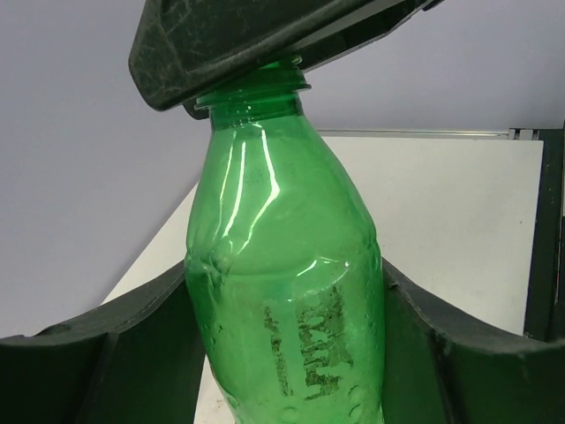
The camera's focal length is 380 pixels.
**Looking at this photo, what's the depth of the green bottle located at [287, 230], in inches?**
The depth is 3.6in.

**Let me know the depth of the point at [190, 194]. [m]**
Maybe 0.902m.

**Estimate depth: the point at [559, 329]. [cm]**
Somewhere near 43.6cm.

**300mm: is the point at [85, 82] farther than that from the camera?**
yep

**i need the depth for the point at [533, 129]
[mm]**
I'd say 694mm.

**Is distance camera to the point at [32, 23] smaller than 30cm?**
nope

